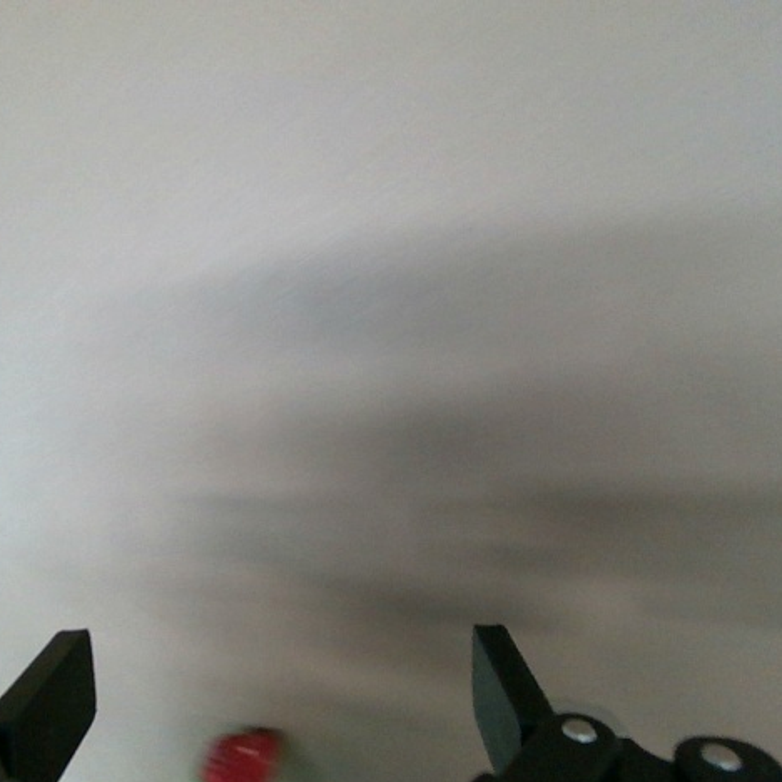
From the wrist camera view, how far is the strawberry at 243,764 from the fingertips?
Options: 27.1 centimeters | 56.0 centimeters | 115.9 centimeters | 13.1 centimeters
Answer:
13.1 centimeters
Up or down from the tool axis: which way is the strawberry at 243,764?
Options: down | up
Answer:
down
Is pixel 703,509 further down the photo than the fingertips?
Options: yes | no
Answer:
no
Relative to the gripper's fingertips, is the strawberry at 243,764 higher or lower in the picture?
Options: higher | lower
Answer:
lower
